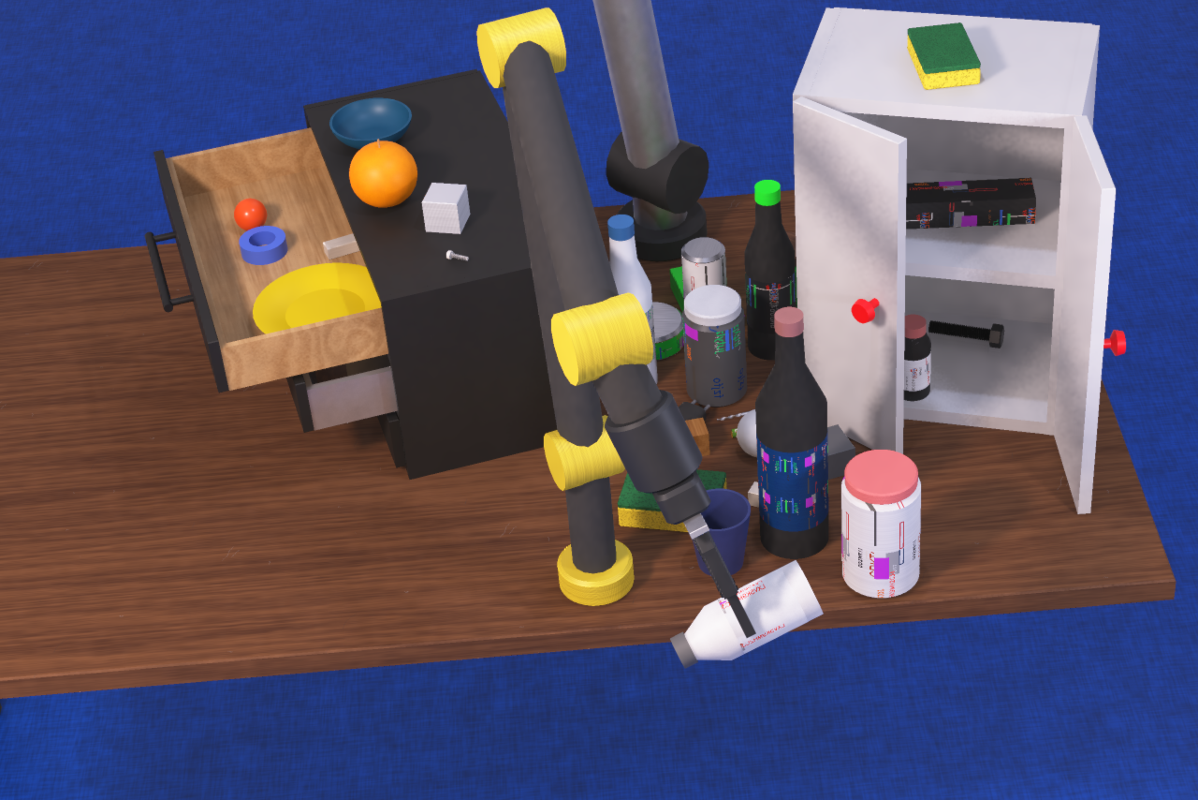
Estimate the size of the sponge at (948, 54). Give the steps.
Actual size ≈ 6.8 cm
Opposite edges: (912, 59), (975, 52)
Size in pixels = √((975 − 912)² + (59 − 52)²) = 63 px
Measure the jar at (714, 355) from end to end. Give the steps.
Actual size ≈ 14.6 cm
Opposite edges: (712, 285), (717, 406)
Size in pixels = √((717 − 712)² + (406 − 285)²) = 121 px
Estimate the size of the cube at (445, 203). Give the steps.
Actual size ≈ 5.5 cm
Opposite edges: (444, 233), (447, 184)
Size in pixels = √((447 − 444)² + (233 − 184)²) = 49 px
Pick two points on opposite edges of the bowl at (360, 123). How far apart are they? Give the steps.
Actual size ≈ 9.9 cm
Opposite edges: (331, 129), (411, 114)
Size in pixels = √((411 − 331)² + (129 − 114)²) = 81 px
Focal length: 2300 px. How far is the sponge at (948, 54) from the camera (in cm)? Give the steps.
Distance = focal length × actual size ÷ size in pixels = 2300 × 6.8 ÷ 63 = 248.3 cm
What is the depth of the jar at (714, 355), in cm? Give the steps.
Distance = focal length × actual size ÷ size in pixels = 2300 × 14.6 ÷ 121 = 277.5 cm
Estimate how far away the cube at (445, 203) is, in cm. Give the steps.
Distance = focal length × actual size ÷ size in pixels = 2300 × 5.5 ÷ 49 = 258.2 cm
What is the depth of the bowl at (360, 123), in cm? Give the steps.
Distance = focal length × actual size ÷ size in pixels = 2300 × 9.9 ÷ 81 = 281.1 cm
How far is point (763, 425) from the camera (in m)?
2.422
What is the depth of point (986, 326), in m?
2.798
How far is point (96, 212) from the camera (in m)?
4.847
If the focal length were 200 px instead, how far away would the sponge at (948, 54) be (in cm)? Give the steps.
Distance = focal length × actual size ÷ size in pixels = 200 × 6.8 ÷ 63 = 21.6 cm
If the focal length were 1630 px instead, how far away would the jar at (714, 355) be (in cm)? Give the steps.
Distance = focal length × actual size ÷ size in pixels = 1630 × 14.6 ÷ 121 = 196.7 cm
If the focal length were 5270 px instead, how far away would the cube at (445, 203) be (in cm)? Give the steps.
Distance = focal length × actual size ÷ size in pixels = 5270 × 5.5 ÷ 49 = 591.5 cm
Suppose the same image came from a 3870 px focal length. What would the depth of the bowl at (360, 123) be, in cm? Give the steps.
Distance = focal length × actual size ÷ size in pixels = 3870 × 9.9 ÷ 81 = 473.0 cm
